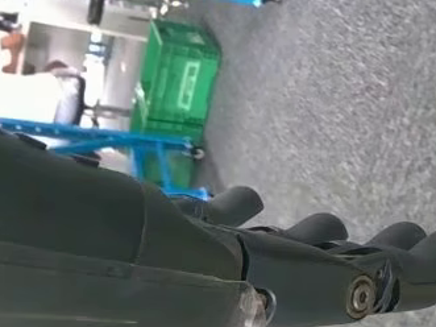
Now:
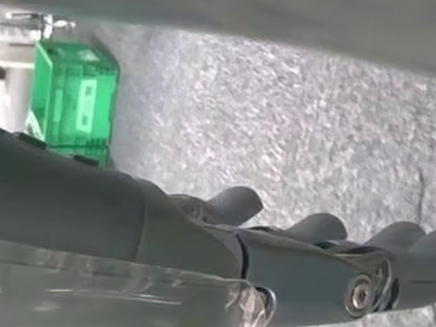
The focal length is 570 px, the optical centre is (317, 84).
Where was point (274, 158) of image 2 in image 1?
[352, 167]
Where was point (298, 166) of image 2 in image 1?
[374, 179]
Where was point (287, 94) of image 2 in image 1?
[373, 105]
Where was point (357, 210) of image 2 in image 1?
hidden
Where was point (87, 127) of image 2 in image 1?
[187, 105]
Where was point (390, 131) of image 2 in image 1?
out of view
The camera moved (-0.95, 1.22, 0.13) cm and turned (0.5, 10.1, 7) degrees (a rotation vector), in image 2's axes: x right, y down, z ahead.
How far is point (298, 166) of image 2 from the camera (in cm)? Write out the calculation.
In image 1: (374, 179)
Lens distortion: small
With the camera's turn undone = (374, 179) rotated by (-0.5, -10.1, -7) degrees = (285, 182)
Parallax in y = 182 - 166 = 16 px
Pixels from centre = 182 - 84 = 98 px
Depth = (focal length · move down - pixels from centre · move ahead) / parallax = (570 · 1.22 - 98 · 0.13) / 16 = (695.4 - 12.74) / 16 = 682.66 / 16 = 42.7 cm
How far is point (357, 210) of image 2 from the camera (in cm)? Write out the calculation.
In image 1: hidden, so can't triangulate
Depth by eye ≈ 36.3 cm
